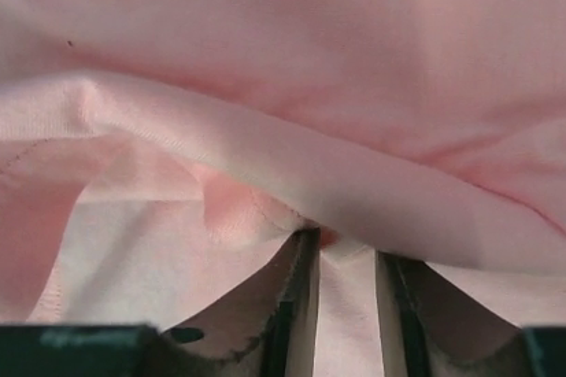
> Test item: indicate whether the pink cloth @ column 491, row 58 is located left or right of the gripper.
Right
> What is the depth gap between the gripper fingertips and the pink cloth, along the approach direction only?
19 millimeters
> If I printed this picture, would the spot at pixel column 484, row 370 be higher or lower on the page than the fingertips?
Lower
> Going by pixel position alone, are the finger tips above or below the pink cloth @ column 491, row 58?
Below
